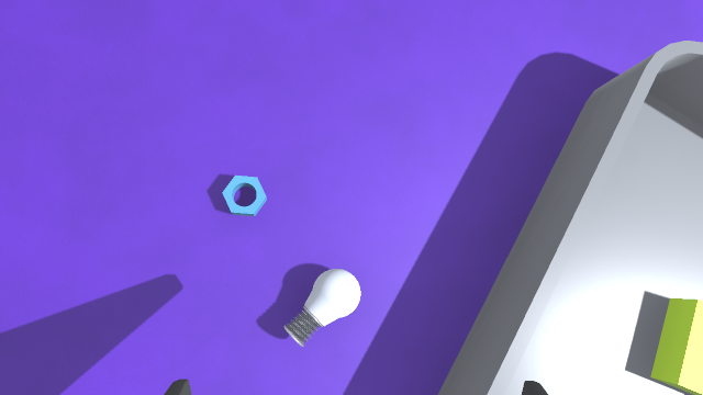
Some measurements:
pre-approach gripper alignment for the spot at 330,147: Left 12 mm, then up 3 mm
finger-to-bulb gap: 87 mm
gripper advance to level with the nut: 110 mm
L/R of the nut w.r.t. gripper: Left
